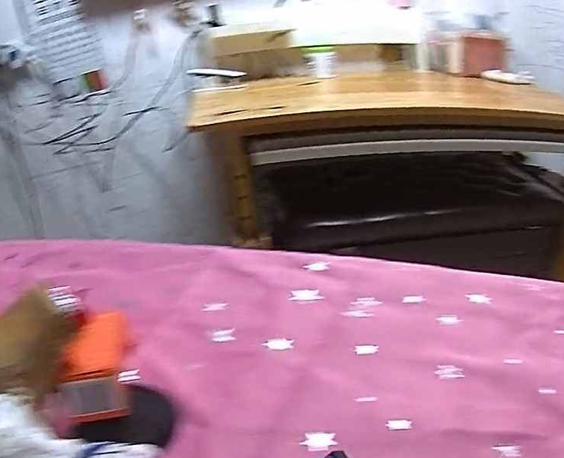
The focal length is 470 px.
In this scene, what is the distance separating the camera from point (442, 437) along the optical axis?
0.192 m

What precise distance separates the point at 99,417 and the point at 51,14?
1.593 meters

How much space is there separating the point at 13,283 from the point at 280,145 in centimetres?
71.7

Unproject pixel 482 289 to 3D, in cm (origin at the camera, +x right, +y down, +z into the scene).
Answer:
(13.8, 3.3, 29.9)

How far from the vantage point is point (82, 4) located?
4.496ft

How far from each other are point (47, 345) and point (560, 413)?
9.81 inches

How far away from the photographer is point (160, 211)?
1688 mm

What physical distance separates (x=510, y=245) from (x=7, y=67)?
5.509 feet

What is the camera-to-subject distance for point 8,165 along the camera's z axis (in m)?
1.540

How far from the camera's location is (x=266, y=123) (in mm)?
935

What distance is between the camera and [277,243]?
3.663 feet

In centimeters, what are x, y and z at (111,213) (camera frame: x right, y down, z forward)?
(-62.0, -7.1, 166.9)

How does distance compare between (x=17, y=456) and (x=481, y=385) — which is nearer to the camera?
(x=17, y=456)

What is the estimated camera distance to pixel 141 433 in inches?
7.51

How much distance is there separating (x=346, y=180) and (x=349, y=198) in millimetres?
129

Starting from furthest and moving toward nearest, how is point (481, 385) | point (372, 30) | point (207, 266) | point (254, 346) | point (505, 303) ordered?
point (372, 30)
point (207, 266)
point (505, 303)
point (254, 346)
point (481, 385)

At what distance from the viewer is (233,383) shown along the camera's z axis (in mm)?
231

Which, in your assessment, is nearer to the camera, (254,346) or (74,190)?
(254,346)

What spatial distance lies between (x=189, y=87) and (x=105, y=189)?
1.578ft

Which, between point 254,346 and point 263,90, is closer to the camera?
point 254,346

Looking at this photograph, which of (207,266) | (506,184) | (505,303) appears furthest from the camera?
(506,184)

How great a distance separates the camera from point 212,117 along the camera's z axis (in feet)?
3.215

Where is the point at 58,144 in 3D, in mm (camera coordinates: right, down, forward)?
(-772, -335, 1541)
